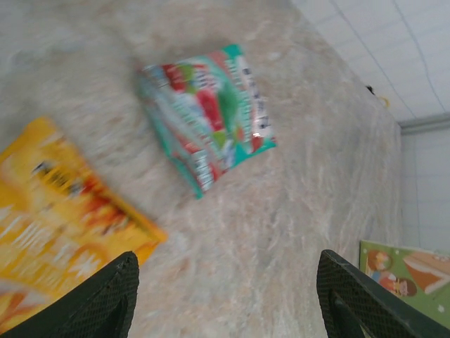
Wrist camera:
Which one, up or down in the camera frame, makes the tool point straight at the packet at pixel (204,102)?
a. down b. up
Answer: b
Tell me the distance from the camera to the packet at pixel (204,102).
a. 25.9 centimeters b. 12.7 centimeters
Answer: a
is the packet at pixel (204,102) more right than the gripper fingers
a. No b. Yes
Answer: a
